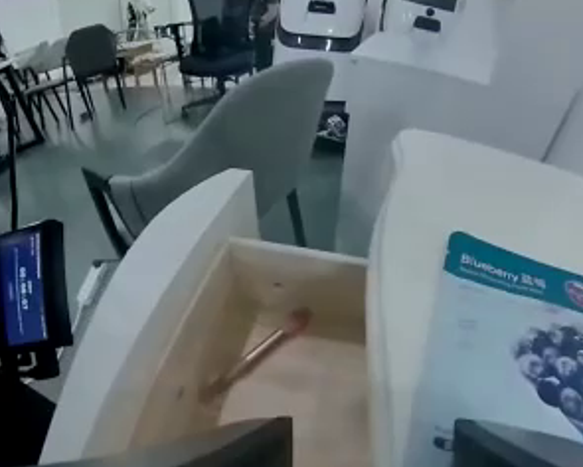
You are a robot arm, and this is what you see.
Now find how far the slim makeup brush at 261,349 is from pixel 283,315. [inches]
Around 1.6 inches.

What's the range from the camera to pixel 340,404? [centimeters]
I'd say 21.8 centimeters.

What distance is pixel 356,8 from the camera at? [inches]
It's roughly 66.7 inches from the lens.

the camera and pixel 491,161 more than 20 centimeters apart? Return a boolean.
true

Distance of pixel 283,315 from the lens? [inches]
Somewhere near 11.2 inches.

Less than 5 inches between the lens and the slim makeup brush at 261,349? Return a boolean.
false

